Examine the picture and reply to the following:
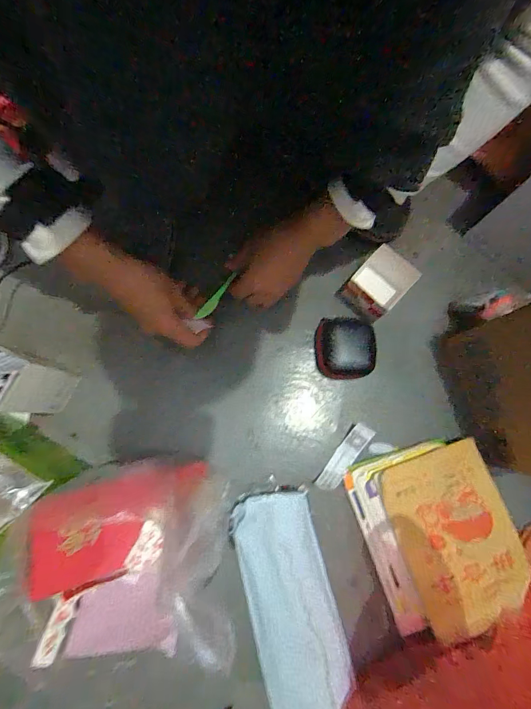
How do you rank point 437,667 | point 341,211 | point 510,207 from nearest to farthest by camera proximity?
1. point 341,211
2. point 437,667
3. point 510,207

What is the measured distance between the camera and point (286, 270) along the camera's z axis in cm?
39.9

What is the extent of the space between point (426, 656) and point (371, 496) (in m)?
0.170

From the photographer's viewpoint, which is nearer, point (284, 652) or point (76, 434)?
point (284, 652)

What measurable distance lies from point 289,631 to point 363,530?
0.133m

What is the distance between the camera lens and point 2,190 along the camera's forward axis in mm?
254

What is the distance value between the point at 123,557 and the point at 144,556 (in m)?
0.020

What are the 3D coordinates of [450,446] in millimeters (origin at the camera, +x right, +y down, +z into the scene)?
(224, 112, 408)

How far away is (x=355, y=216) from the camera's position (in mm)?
326

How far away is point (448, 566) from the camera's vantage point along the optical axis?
1.243ft

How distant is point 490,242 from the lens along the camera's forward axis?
0.424 meters

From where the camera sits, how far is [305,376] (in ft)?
1.450

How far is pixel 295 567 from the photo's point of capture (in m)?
0.377

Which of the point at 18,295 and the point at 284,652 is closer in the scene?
the point at 284,652

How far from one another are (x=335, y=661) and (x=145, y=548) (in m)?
0.242

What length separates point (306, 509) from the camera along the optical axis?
39.6cm

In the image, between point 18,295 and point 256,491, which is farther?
point 18,295

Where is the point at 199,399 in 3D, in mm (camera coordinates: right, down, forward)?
(-84, 57, 429)

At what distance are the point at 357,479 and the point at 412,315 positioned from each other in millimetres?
258

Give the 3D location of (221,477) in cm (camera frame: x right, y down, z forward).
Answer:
(-5.3, 14.7, 40.4)

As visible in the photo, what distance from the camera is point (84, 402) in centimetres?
43.9

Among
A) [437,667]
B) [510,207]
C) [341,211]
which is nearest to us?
[341,211]

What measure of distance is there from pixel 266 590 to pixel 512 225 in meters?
0.511
